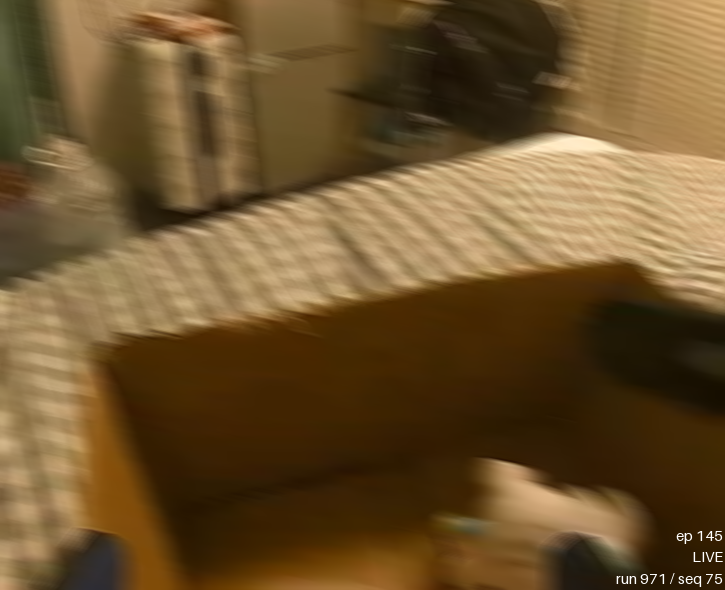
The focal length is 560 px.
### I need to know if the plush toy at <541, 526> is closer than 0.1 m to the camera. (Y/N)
N

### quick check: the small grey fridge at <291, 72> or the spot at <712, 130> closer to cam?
the small grey fridge at <291, 72>

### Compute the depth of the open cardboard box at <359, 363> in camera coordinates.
0.20 m

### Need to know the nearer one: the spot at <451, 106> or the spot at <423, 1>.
the spot at <451, 106>

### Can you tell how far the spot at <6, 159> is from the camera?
1.76 m

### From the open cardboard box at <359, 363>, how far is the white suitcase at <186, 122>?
1.61 m

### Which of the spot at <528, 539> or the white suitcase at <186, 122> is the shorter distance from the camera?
the spot at <528, 539>

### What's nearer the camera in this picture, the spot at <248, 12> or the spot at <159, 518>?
the spot at <159, 518>

